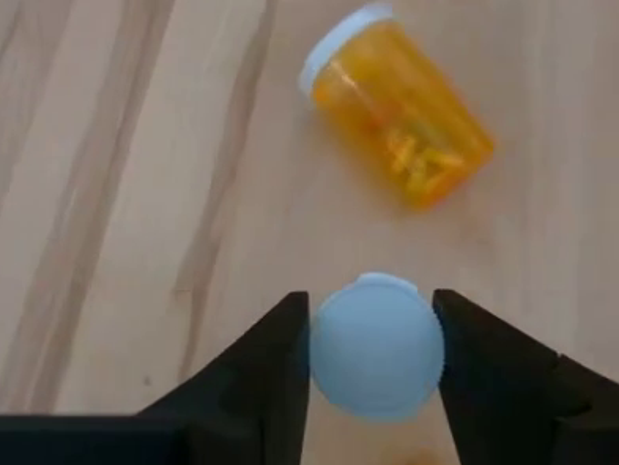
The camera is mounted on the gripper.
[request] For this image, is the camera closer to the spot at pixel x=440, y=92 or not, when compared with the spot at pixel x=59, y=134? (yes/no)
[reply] yes
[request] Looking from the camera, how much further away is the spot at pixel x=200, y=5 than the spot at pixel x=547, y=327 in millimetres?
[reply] The spot at pixel x=200, y=5 is 40 mm farther back.
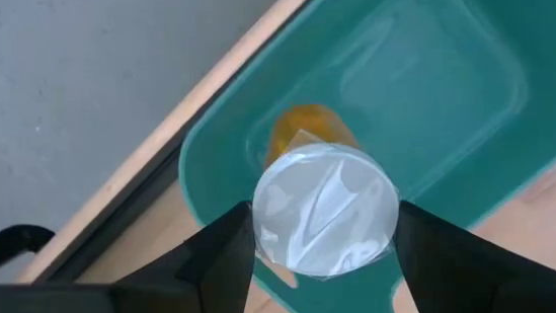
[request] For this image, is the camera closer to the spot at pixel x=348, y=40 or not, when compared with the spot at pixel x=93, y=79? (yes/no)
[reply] yes
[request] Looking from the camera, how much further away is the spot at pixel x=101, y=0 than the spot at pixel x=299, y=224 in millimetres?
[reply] The spot at pixel x=101, y=0 is 917 mm farther back.
